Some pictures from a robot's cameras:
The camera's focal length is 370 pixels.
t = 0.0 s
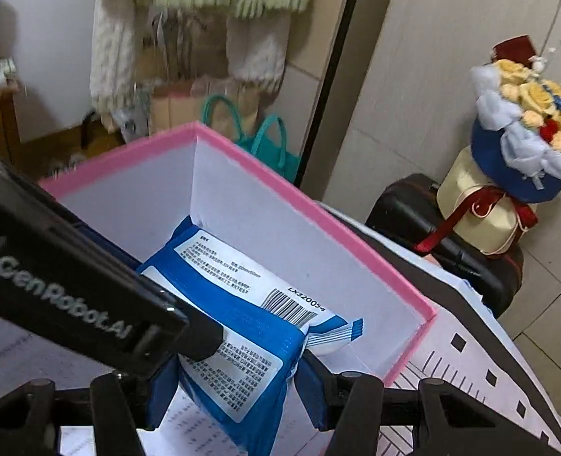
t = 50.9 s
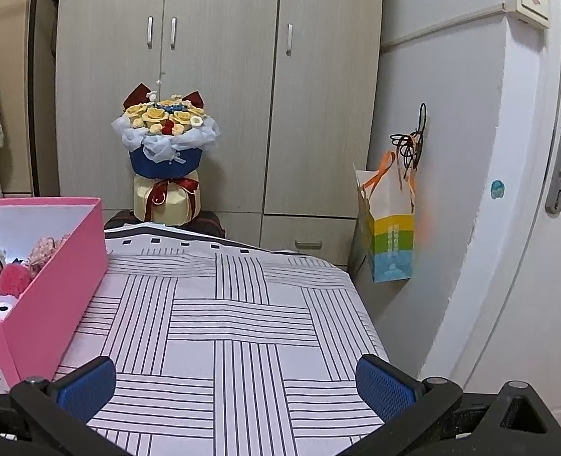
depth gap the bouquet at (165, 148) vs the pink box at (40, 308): 58.8 cm
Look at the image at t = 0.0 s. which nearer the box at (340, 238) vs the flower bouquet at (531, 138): The box
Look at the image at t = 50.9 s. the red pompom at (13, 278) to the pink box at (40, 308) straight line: 10.2 cm
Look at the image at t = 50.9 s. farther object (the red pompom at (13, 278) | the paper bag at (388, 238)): The paper bag
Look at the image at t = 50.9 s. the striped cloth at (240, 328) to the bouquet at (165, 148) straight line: 58.5 cm
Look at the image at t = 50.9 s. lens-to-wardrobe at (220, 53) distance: 106.3 cm
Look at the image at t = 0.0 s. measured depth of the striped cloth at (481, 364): 31.9 cm
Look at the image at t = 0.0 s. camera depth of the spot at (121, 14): 72.6 cm
